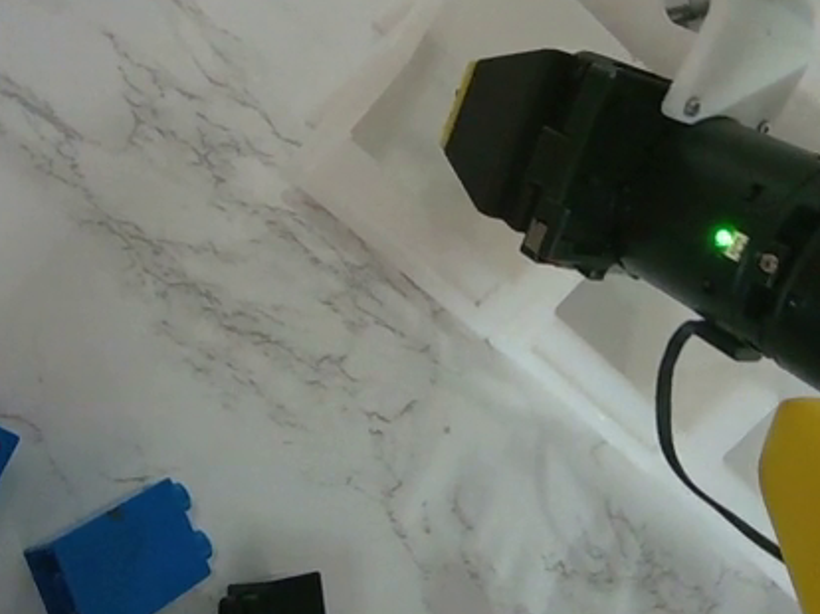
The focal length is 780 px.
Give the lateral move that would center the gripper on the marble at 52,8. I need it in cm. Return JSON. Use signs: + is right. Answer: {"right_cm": -13.3}
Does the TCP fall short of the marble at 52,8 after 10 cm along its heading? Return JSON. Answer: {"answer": true}
